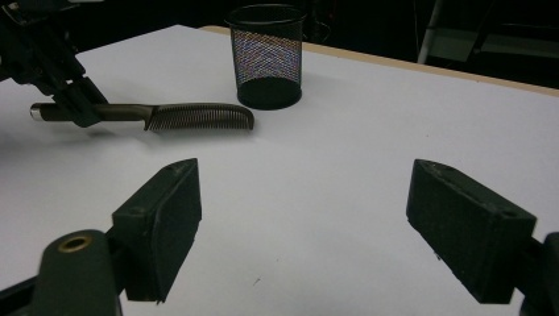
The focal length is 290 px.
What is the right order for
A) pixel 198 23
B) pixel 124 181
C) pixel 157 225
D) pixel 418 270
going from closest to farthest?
pixel 157 225
pixel 418 270
pixel 124 181
pixel 198 23

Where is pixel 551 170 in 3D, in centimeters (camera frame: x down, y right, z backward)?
(1.1, 23.8, -24.9)

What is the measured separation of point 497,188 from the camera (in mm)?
234

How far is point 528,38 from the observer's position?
109.5cm

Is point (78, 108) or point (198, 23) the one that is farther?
point (198, 23)

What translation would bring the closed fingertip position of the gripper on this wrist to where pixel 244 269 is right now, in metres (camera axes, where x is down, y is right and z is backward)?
(0.065, -0.031, -0.072)

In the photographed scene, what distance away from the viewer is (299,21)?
0.291m

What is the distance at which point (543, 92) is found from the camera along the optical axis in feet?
1.284

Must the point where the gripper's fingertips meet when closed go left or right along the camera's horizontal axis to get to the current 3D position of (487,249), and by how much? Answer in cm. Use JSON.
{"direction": "right", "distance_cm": 3.9}

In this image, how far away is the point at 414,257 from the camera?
18.7 centimetres

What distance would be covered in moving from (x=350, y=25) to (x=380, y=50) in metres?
0.275

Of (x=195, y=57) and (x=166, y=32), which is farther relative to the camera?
(x=166, y=32)

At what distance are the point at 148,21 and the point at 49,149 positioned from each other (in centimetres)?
127.4

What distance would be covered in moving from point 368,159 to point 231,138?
0.137 metres

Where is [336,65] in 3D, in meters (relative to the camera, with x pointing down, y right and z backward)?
(-0.144, 0.090, -0.444)

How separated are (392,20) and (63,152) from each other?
1975mm

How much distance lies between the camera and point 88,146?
28.9 cm

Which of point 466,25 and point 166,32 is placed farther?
point 466,25

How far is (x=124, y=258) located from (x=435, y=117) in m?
0.337

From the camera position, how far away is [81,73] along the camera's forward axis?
28.8 cm

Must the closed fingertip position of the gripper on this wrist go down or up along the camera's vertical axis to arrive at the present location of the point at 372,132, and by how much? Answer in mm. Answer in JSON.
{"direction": "up", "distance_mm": 33}

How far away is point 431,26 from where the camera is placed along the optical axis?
142.0 cm

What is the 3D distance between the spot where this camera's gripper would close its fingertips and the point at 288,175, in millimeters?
139

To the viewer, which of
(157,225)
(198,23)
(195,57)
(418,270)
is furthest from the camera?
(198,23)

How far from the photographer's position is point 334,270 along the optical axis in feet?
0.596

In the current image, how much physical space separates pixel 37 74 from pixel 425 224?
0.297 metres

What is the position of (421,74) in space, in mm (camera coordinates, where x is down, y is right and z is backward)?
(-119, 204, -409)
